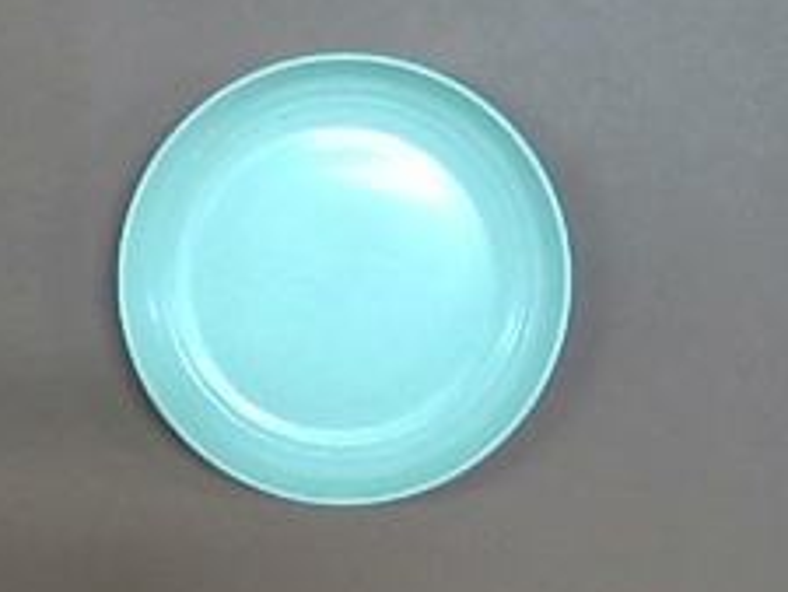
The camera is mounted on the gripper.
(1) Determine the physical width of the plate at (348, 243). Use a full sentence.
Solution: For the plate at (348, 243), the width is 195 mm.
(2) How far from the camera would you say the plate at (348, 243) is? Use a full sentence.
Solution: From where the picture was taken, the plate at (348, 243) is about 602 mm away.
